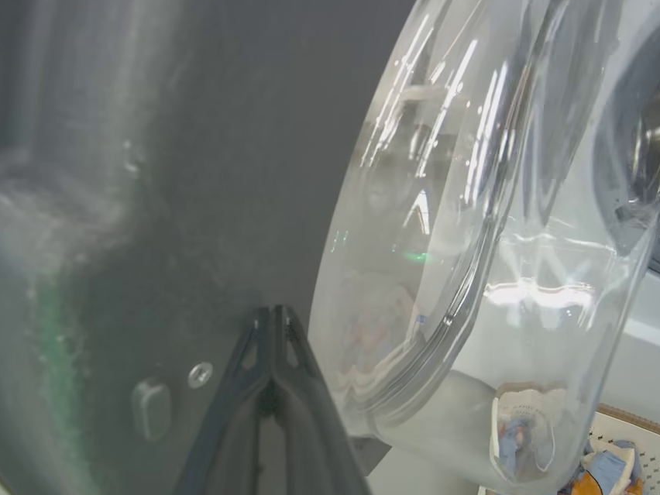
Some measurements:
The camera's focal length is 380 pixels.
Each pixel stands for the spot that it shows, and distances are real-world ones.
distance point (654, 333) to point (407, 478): 13.6 in
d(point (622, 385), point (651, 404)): 1.8 in
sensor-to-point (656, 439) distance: 19.1 in
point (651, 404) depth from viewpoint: 20.9 in
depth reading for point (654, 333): 18.8 in
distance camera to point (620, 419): 19.5 in
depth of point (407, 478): 20.8 in
